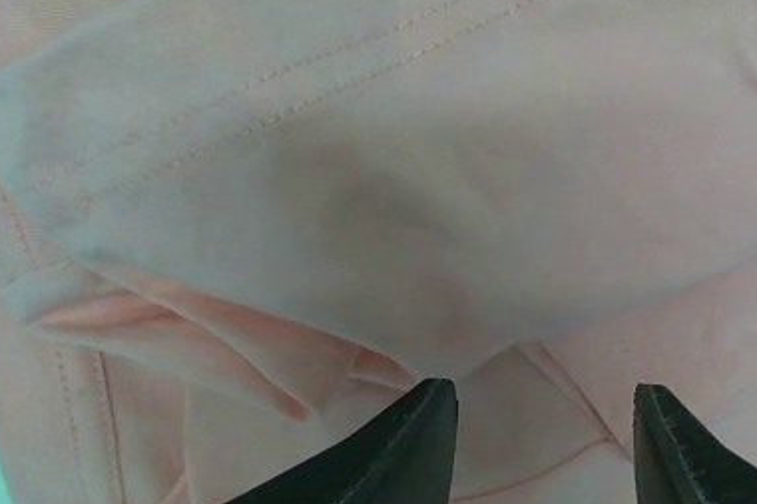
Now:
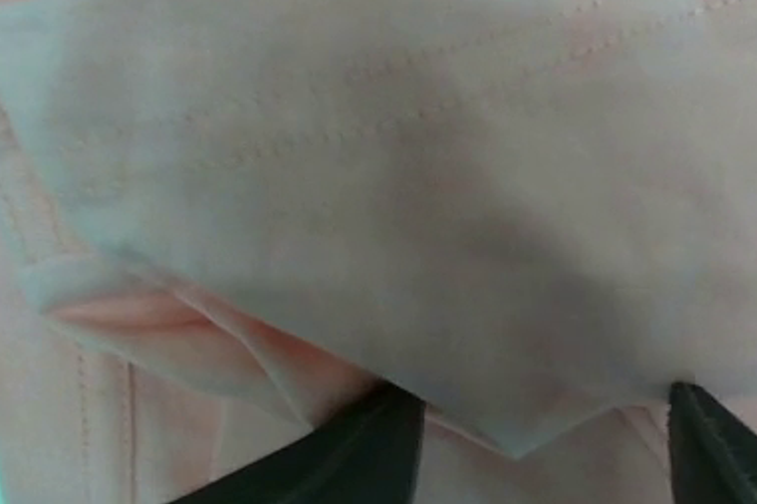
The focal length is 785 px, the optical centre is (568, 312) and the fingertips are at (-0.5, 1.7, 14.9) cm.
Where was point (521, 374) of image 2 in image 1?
[429, 318]
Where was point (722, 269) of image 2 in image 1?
[571, 212]
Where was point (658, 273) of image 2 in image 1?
[519, 222]
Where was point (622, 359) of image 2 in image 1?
[509, 298]
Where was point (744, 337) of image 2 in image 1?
[596, 265]
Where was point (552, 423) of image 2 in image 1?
[463, 362]
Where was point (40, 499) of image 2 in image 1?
[42, 496]
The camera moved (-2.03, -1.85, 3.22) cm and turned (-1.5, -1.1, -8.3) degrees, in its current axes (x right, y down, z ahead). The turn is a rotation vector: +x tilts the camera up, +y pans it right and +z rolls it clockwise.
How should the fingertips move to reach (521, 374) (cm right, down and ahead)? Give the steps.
Match in image 1: (429, 318)
Lens distortion: small
Without the rotation = (429, 318) rotated by (1.5, 1.1, 8.3) degrees = (446, 279)
Disparity in y = 279 - 374 = -95 px
Pixels from centre = 279 - 312 = -33 px
Depth = (focal length * move down - pixels from centre * move ahead) / disparity = (785 * (-1.85) - (-33) * 3.22) / (-95) = (-1452.25 - (-106.26)) / (-95) = -1345.99 / (-95) = 14.2 cm
Right of the camera = (x - centre x) * depth / focal length = (521 - 568) * 14.2 / 785 = -0.9 cm
Down from the camera = (y - centre y) * depth / focal length = (374 - 312) * 14.2 / 785 = 1.1 cm
Offset = (right, down, depth) - fingertips = (-0.9, 1.1, 14.2) - (-0.5, 1.7, 14.9) = (-0.4, -0.6, -0.7) cm
Would closing now pinch that exact spot? maybe
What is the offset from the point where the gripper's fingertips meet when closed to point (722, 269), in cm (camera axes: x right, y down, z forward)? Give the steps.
Match in image 1: (571, 212)
Lens distortion: small
Without the rotation = (571, 212) rotated by (1.5, 1.1, 8.3) degrees = (602, 194)
Disparity in x = 602 - 722 = -120 px
Pixels from centre = 602 - 568 = 34 px
Depth = (focal length * move right - pixels from centre * move ahead) / disparity = (785 * (-2.03) - 34 * 3.22) / (-120) = (-1593.55 - 109.48) / (-120) = -1703.03 / (-120) = 14.2 cm
Right of the camera = (x - centre x) * depth / focal length = (722 - 568) * 14.2 / 785 = 2.8 cm
Down from the camera = (y - centre y) * depth / focal length = (269 - 312) * 14.2 / 785 = -0.8 cm
Offset = (right, down, depth) - fingertips = (2.8, -0.8, 14.2) - (-0.5, 1.7, 14.9) = (3.3, -2.5, -0.7) cm
Would closing now pinch that exact spot? no
